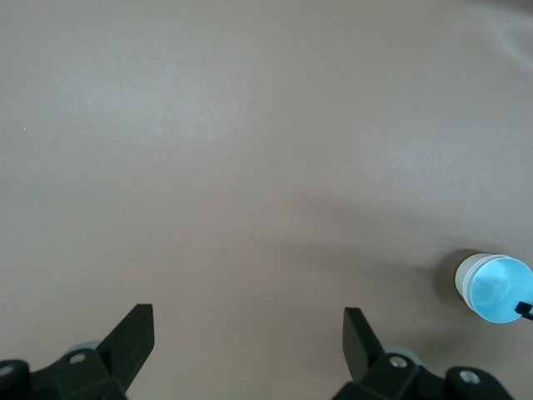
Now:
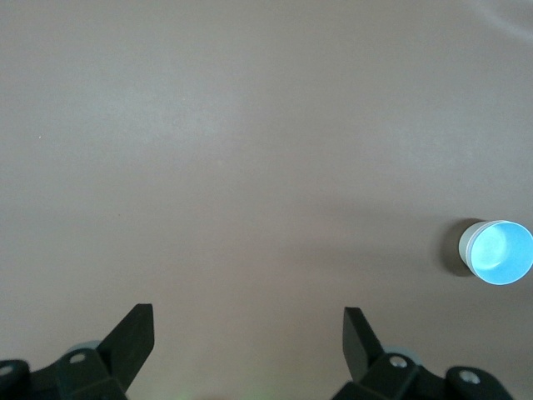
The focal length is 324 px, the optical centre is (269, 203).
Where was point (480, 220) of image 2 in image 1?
[480, 251]
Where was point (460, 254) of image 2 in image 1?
[457, 284]
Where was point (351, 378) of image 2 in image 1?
on the gripper
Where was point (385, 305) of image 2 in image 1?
[376, 332]
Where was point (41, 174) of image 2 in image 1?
[24, 169]
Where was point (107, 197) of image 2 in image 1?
[94, 199]
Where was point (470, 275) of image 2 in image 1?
[465, 307]
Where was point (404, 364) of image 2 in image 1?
on the gripper
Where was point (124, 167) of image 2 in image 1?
[115, 169]
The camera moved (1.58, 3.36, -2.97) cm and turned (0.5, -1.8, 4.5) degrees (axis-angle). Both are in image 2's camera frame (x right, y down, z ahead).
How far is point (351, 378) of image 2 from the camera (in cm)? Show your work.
Same point in image 1: it moves with the camera, so can't triangulate
Depth by eye ≈ 68.5 cm
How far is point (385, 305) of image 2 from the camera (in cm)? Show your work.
Same point in image 1: (376, 332)
Lens distortion: small
With the camera's turn undone = (376, 332) rotated by (-0.5, 1.8, -4.5) degrees = (398, 327)
Disparity in y = 327 - 305 = 22 px
Pixels from centre = 327 - 203 = 124 px
Depth = (focal length * move down - pixels from centre * move ahead) / disparity = (324 * 3.36 - 124 * (-2.97)) / 22 = (1088.64 - (-368.28)) / 22 = 1456.92 / 22 = 66.2 cm
